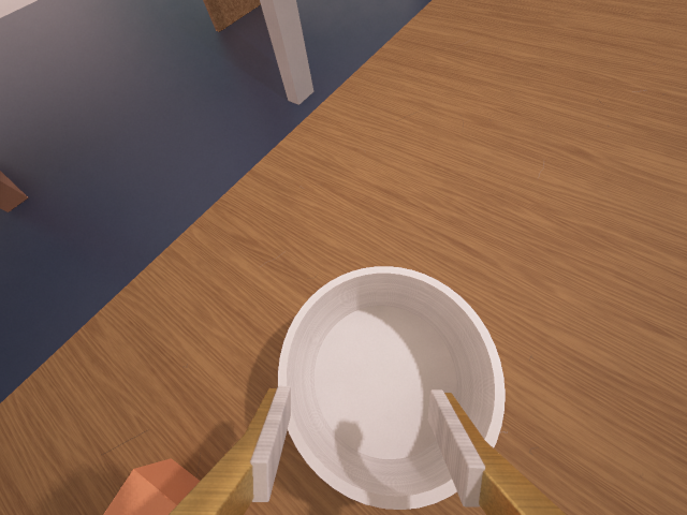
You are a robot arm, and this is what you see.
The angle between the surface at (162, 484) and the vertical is 0 degrees.
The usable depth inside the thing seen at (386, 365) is 4.7 cm.
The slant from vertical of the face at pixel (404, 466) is 13 degrees.
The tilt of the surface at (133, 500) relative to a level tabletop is 0 degrees.
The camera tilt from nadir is 28 degrees.
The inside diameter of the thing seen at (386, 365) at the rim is 10.9 cm.
